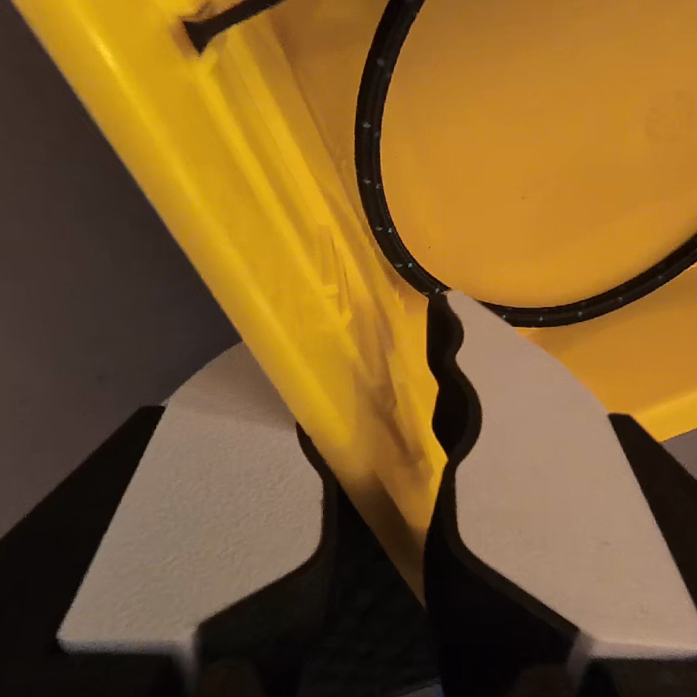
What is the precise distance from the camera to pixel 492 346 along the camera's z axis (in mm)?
108

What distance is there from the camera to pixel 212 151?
0.078 meters

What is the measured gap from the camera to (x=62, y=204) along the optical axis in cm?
17.0

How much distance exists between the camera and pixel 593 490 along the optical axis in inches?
3.10

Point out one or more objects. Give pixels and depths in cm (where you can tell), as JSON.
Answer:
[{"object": "yellow bin", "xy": [216, 167], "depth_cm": 7.8}, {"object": "black braided HDMI cable", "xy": [375, 104]}]

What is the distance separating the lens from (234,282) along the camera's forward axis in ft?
0.251

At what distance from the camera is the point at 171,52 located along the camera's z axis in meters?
0.075

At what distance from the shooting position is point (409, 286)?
7.34 inches

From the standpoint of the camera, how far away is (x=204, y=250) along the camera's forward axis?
7.3 cm
